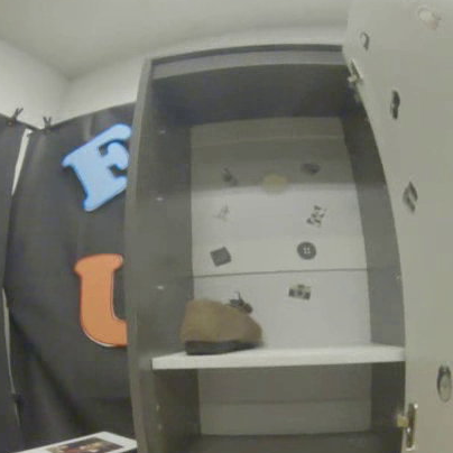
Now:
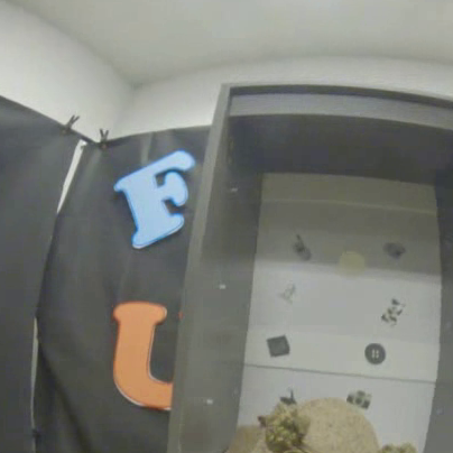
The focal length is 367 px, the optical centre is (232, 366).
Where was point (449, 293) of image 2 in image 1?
[363, 195]
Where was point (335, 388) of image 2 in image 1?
[277, 285]
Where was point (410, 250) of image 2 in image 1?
[325, 167]
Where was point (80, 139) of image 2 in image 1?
[26, 128]
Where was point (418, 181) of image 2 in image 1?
[325, 115]
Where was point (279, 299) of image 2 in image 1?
[216, 220]
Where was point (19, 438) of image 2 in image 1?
[1, 402]
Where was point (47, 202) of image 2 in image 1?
[3, 184]
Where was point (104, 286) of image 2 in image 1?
[63, 248]
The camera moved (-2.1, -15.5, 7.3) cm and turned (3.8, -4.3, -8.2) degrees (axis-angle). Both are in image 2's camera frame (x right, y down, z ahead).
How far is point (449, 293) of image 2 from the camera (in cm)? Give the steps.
Match in image 1: (363, 195)
Lens distortion: too large to triangulate
Estimated depth ≈ 53.2 cm
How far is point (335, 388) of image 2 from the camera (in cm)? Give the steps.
Match in image 1: (277, 285)
Lens distortion: too large to triangulate
Estimated depth ≈ 61.7 cm
